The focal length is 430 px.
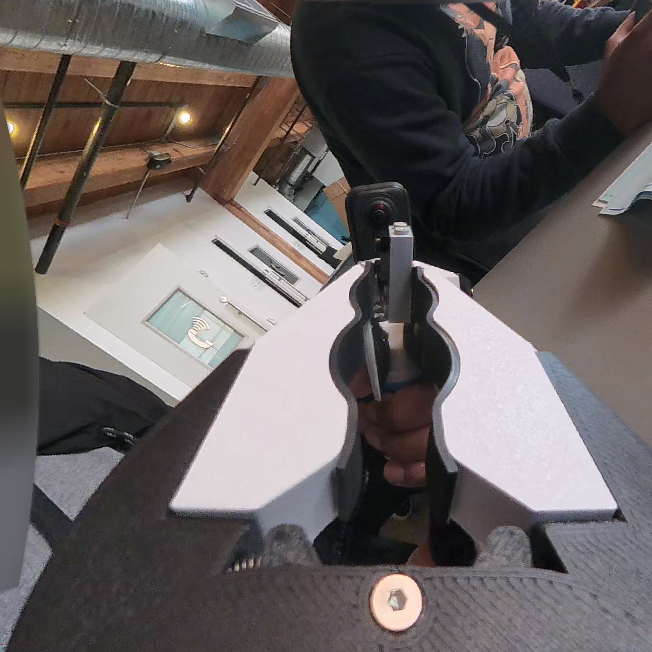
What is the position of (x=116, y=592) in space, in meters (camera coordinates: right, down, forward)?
(-0.025, 0.033, 0.061)

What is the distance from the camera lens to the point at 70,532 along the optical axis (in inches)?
2.72

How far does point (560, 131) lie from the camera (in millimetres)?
442

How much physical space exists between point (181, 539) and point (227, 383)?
3.1 cm

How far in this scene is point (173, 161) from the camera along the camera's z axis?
5.229 m

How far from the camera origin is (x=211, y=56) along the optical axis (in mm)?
3088

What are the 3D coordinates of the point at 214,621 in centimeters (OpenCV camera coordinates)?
(-1.2, 3.3, 5.3)

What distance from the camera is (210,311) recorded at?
4.905 meters

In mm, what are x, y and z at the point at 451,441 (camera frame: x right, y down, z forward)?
(22, 20, 73)

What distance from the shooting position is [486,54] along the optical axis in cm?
64.7

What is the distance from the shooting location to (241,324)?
4986mm

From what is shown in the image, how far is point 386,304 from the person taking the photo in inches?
6.10

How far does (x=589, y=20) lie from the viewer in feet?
2.078

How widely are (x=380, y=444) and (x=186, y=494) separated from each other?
0.184 meters

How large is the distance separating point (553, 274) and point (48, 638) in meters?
0.413

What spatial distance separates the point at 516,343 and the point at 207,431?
0.066 meters
